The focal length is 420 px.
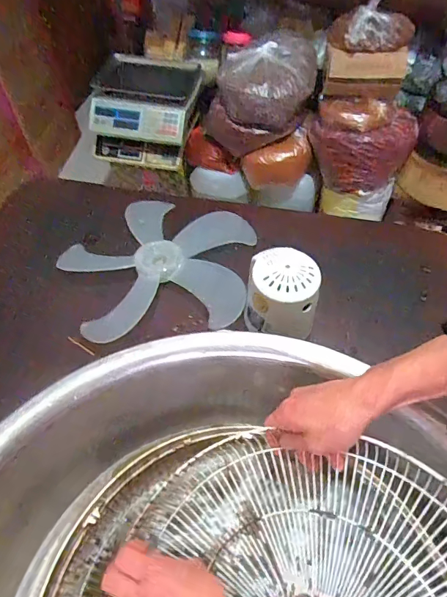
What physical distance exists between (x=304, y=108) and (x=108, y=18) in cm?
70.9

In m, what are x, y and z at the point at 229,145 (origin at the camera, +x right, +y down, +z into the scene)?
(0.020, -0.485, 1.333)

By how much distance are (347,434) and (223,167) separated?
45.35 inches

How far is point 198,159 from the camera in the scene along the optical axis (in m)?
1.40

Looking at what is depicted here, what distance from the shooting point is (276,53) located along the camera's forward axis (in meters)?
1.22

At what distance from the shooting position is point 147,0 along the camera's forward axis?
1328mm

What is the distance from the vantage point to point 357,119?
118.7 cm

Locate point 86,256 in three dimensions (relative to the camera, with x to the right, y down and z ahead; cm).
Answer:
(-26.0, -8.0, 79.9)

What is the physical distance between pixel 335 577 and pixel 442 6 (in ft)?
4.53

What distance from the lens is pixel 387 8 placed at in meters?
1.11

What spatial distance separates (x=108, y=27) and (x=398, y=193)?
107.5 cm

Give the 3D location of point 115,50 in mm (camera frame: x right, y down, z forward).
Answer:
(-353, -807, 1370)

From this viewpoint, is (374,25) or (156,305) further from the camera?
(374,25)

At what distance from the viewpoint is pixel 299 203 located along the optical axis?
1.46 meters

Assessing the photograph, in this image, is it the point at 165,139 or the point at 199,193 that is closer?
the point at 165,139

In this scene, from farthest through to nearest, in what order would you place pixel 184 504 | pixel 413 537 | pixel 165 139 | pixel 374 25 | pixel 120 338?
1. pixel 165 139
2. pixel 374 25
3. pixel 120 338
4. pixel 184 504
5. pixel 413 537

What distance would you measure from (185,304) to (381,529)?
433 millimetres

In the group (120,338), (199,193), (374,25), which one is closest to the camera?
(120,338)

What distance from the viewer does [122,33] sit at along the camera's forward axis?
1412 millimetres

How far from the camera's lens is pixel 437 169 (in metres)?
1.22

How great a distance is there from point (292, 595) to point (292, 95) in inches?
46.19

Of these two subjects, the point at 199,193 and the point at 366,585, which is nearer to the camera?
the point at 366,585

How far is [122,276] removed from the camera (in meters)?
0.75
